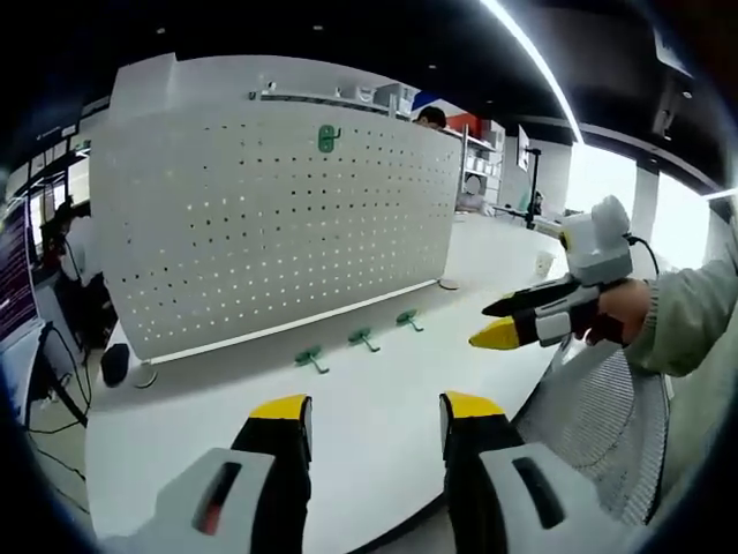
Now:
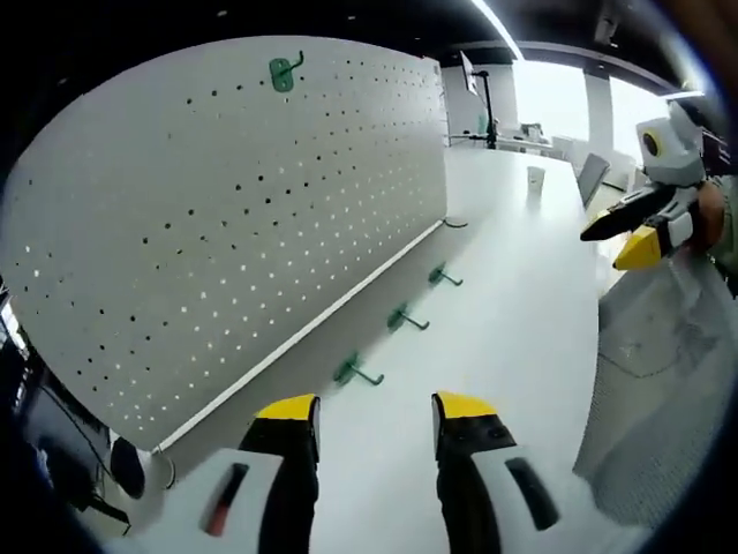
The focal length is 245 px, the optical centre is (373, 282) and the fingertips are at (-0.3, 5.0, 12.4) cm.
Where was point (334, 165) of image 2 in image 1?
[350, 214]
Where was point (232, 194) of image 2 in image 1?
[258, 215]
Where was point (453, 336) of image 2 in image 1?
[398, 364]
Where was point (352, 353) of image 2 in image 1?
[315, 347]
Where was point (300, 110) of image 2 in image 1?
[334, 167]
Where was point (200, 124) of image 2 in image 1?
[251, 161]
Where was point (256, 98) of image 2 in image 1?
[302, 151]
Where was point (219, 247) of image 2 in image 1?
[238, 247]
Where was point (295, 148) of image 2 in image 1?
[322, 194]
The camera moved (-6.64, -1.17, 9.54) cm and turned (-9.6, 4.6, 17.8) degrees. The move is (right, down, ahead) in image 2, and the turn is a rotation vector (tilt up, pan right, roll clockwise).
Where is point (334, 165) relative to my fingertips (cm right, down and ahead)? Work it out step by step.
Same point in image 1: (350, 214)
Lens distortion: small
With the camera's turn undone = (350, 214) rotated by (9.6, -4.6, -17.8) degrees = (300, 181)
Shift in x = 300 - 334 = -34 px
Pixels from centre = 300 - 373 = -73 px
Depth = (focal length * move right - pixels from centre * move ahead) / shift = (245 * (-6.64) - (-73) * 9.54) / (-34) = (-1626.8 - (-696.42)) / (-34) = -930.38 / (-34) = 27.4 cm
Right of the camera ~ -4.7 cm
Down from the camera ~ -14.2 cm
From the fingertips = (right, down, depth) - fingertips = (-4.7, -14.2, 27.4) - (-0.3, 5.0, 12.4) = (-4.4, -19.2, 15.0) cm
Between the fingers? no
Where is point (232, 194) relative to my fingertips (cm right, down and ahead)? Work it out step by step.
Same point in image 1: (258, 215)
Lens distortion: too large to triangulate
Depth ~ 19.2 cm
Right of the camera ~ -13.2 cm
Down from the camera ~ -8.2 cm
From the fingertips = (right, down, depth) - fingertips = (-13.2, -8.2, 19.2) - (-0.3, 5.0, 12.4) = (-12.9, -13.2, 6.8) cm
Between the fingers? no
